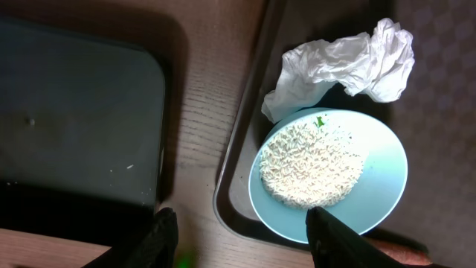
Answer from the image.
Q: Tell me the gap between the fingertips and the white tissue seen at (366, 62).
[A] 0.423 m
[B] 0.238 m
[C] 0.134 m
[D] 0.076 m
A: [C] 0.134 m
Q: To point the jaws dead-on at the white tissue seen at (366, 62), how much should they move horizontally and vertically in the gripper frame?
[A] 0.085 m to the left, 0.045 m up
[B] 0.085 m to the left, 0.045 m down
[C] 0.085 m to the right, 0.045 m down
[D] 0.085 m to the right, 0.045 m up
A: [D] 0.085 m to the right, 0.045 m up
